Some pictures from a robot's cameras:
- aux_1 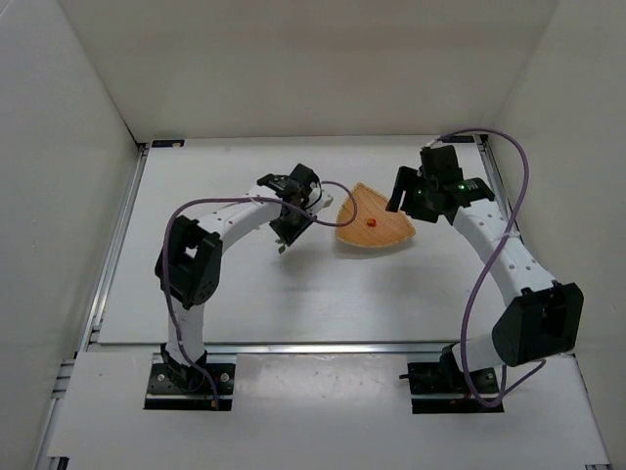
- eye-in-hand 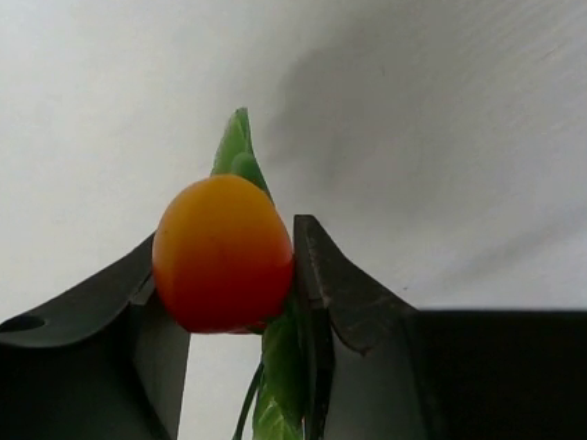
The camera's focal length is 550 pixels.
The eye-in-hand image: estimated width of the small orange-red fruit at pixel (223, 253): 3 cm
